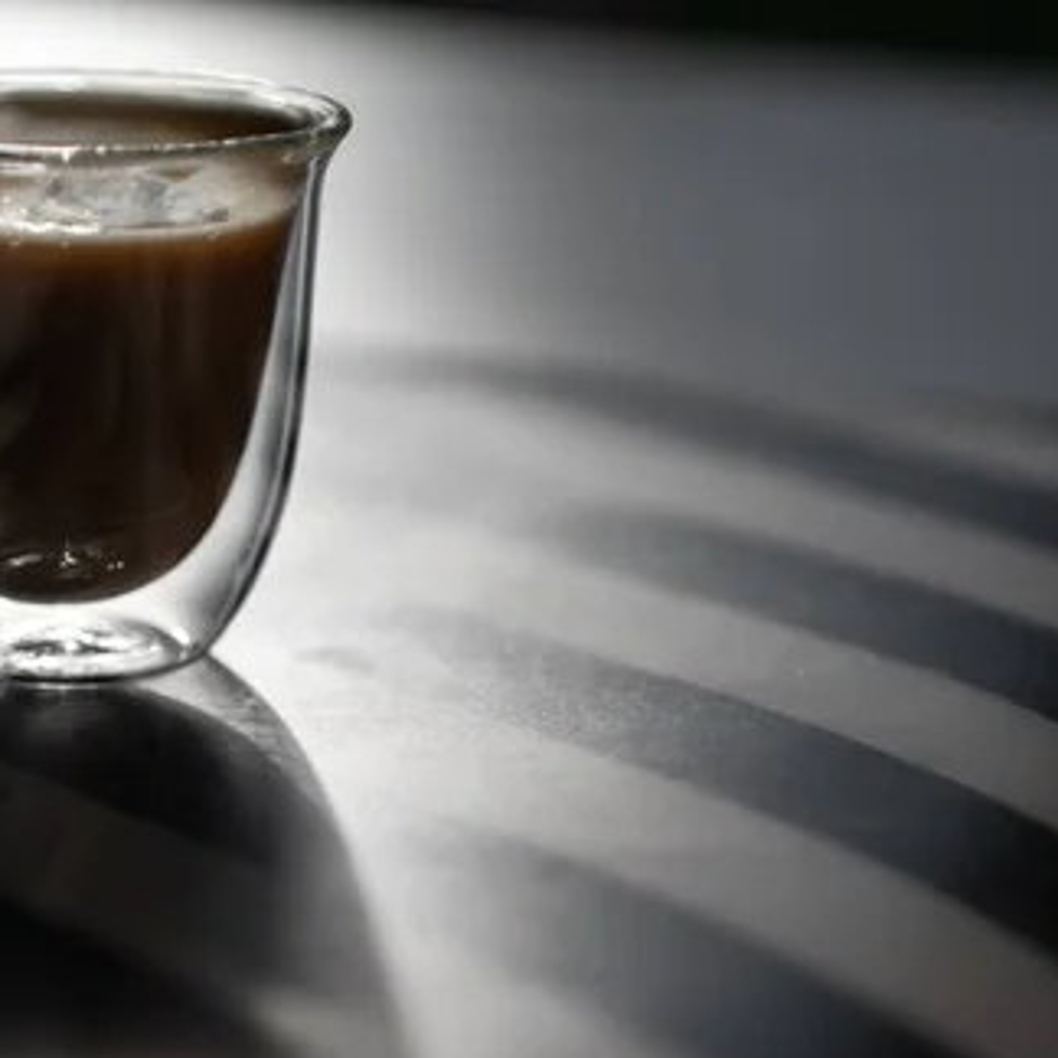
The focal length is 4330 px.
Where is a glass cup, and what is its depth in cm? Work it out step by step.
Position in the image: (66, 347)
Endpoints: (60, 73), (73, 674)
Size in pixels = sqrt((73 - 60)^2 + (674 - 73)^2) = 601 px
Real size ≈ 8.4 cm
Depth = focal length * real size / size in pixels = 4330 * 8.4 / 601 = 60.5 cm
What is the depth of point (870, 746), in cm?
61.0
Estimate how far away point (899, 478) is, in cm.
73.5
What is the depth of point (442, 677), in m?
0.631
